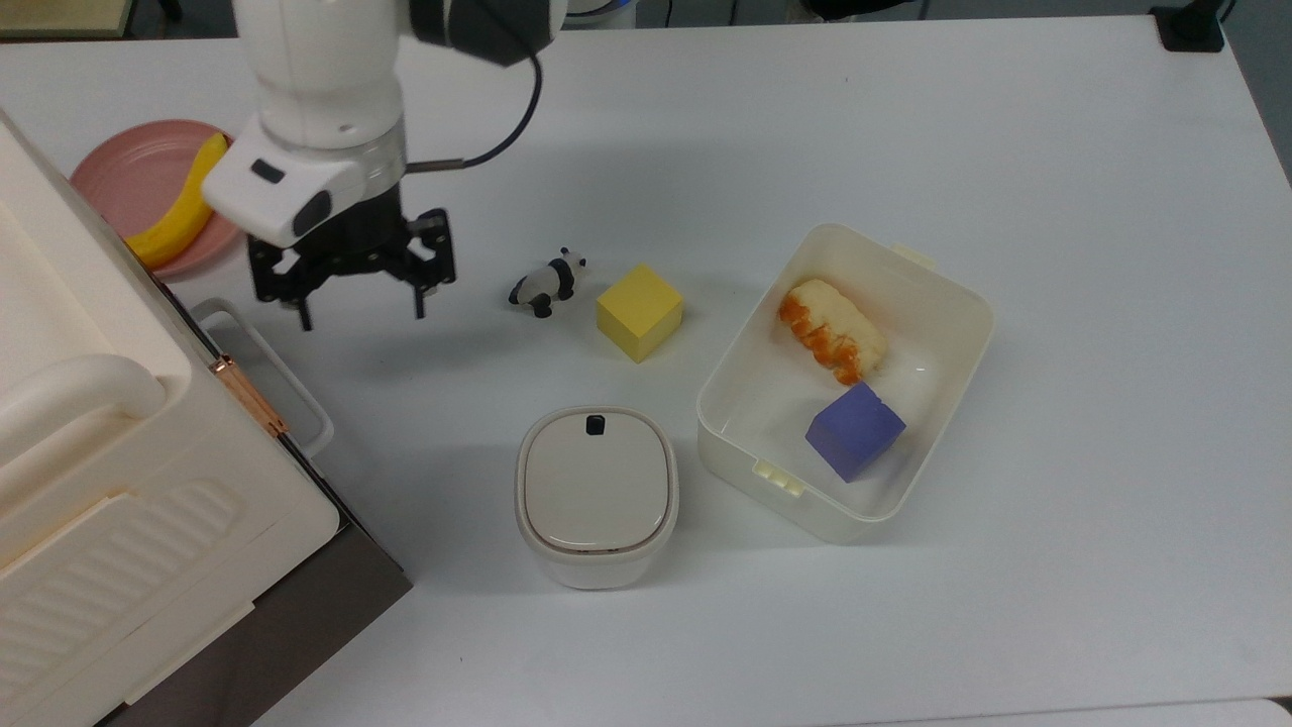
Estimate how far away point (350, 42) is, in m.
0.481
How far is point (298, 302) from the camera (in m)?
0.687
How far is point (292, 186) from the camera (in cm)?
53.5
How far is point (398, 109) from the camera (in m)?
0.554
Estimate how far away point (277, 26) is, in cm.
46.5
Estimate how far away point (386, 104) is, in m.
0.539
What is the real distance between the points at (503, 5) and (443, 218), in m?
0.188
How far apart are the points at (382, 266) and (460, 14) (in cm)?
20.6
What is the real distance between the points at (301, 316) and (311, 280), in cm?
5.9
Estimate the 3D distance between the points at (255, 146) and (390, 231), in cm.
11.0
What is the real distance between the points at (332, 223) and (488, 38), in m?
0.160
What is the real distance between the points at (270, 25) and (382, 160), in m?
0.110
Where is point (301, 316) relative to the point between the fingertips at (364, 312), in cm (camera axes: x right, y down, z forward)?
-4.2, 0.5, -2.6
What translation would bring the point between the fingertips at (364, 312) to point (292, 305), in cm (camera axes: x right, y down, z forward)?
-4.3, -0.3, -4.1
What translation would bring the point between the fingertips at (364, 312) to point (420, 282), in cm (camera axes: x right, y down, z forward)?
5.4, -2.2, -3.3
